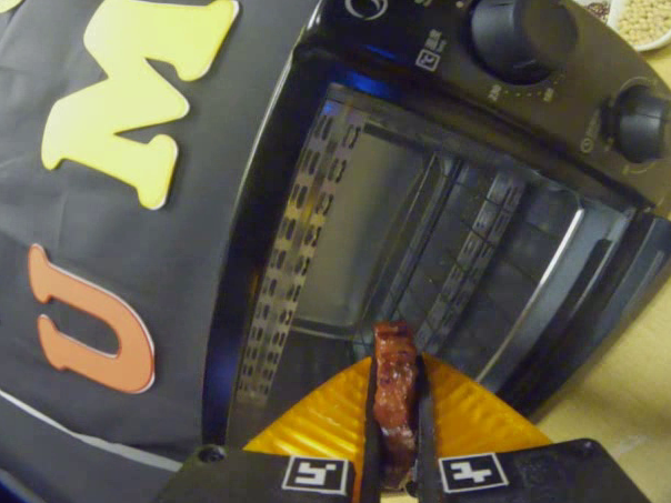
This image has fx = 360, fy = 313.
Prompt: Is the spot at (402, 390) located more distant from the camera compared to the spot at (99, 143)?
Response: No.

Prompt: The spot at (114, 287) is how far from the camera?
Response: Somewhere near 52.7 cm.

Prompt: How far off is the spot at (519, 403) from the spot at (313, 331)?
Response: ~24.8 cm

